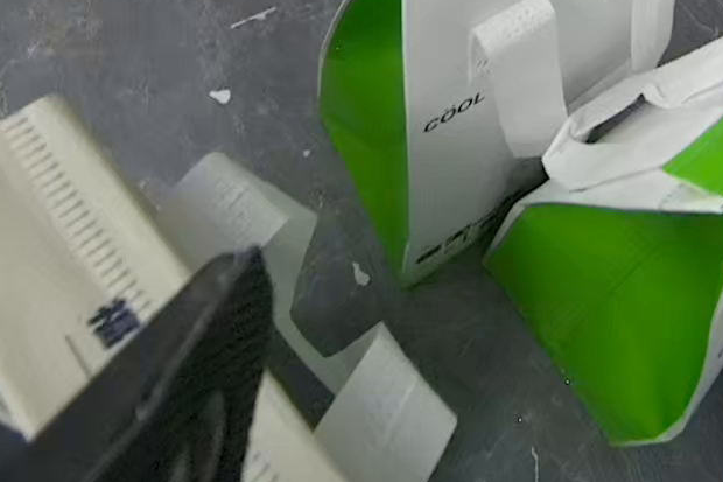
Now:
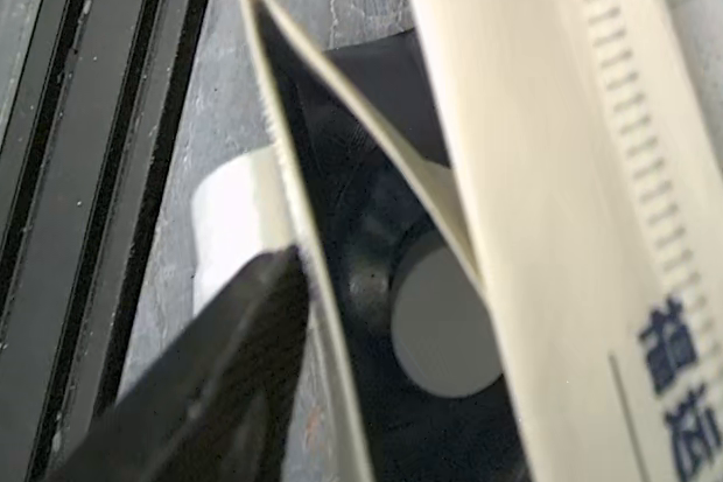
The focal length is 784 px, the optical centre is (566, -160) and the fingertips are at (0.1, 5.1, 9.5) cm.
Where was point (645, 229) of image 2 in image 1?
[92, 269]
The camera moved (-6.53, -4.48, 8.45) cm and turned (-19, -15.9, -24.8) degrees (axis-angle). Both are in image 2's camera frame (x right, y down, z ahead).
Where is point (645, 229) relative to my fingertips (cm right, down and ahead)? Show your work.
Same point in image 1: (92, 269)
Lens distortion: small
Corrected for the turn = (92, 269) rotated by (19, 15.9, 24.8) degrees = (314, -197)
Shift in y = -197 − 229 = -426 px
Pixels from centre = -197 − (-160) = -37 px
Depth = (focal length × move down − pixels from centre × move ahead) / shift = (784 × (-4.48) − (-37) × 8.45) / (-426) = (-3512.32 − (-312.65)) / (-426) = -3199.67 / (-426) = 7.5 cm
Right of the camera ≈ 0.8 cm
Down from the camera ≈ 3.5 cm
Offset = (right, down, depth) − fingertips = (0.8, 3.5, 7.5) − (0.1, 5.1, 9.5) = (0.7, -1.6, -2.0) cm
Is that point where the fingertips would close? no
